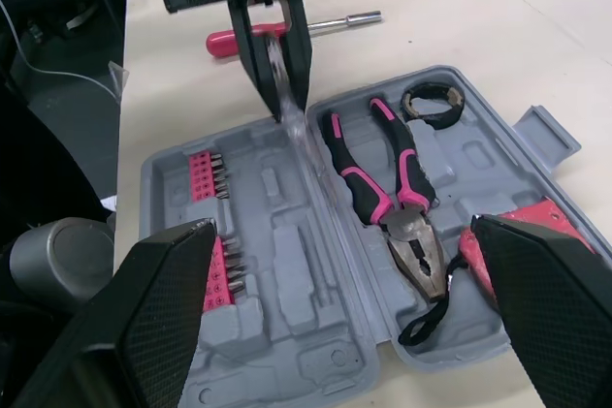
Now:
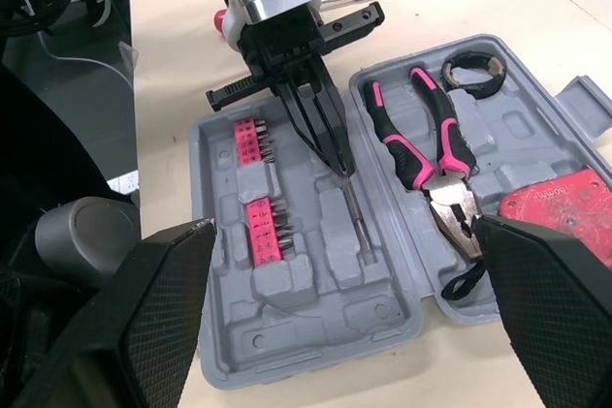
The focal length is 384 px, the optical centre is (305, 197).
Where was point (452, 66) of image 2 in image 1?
[411, 96]
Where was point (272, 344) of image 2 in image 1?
[219, 399]
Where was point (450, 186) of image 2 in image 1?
[409, 220]
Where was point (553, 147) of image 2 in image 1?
[513, 178]
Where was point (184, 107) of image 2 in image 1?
[143, 140]
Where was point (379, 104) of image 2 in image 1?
[338, 135]
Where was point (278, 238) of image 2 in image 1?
[229, 280]
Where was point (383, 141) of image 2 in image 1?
[341, 173]
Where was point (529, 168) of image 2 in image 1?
[488, 200]
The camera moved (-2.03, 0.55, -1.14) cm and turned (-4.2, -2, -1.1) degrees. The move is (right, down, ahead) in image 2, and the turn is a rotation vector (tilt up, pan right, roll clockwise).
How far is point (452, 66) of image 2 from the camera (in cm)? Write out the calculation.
In image 1: (411, 96)
Lens distortion: small
With the camera's turn undone = (411, 96) rotated by (4.2, 2, 1.1) degrees = (430, 66)
Shift in x = 430 − 452 = -22 px
Pixels from centre = 430 − 305 = 125 px
Depth = (focal length × move right − pixels from centre × move ahead) / shift = (384 × (-2.03) − 125 × (-1.14)) / (-22) = (-779.52 − (-142.5)) / (-22) = -637.02 / (-22) = 29.0 cm
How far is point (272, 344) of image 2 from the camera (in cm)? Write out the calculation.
In image 1: (219, 399)
Lens distortion: small
With the camera's turn undone = (219, 399) rotated by (4.2, 2, 1.1) degrees = (232, 362)
Shift in x = 232 − 272 = -40 px
Pixels from centre = 232 − 305 = -73 px
Depth = (focal length × move right − pixels from centre × move ahead) / shift = (384 × (-2.03) − (-73) × (-1.14)) / (-40) = (-779.52 − 83.22) / (-40) = -862.74 / (-40) = 21.6 cm
